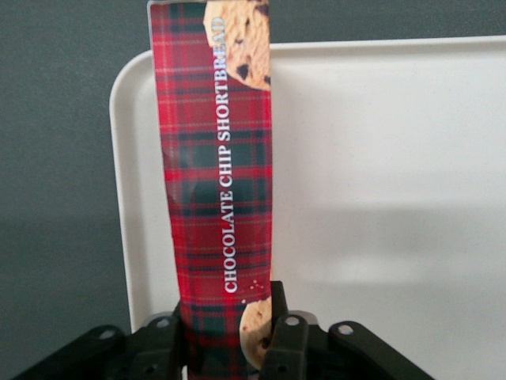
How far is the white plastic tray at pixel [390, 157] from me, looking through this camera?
189 mm
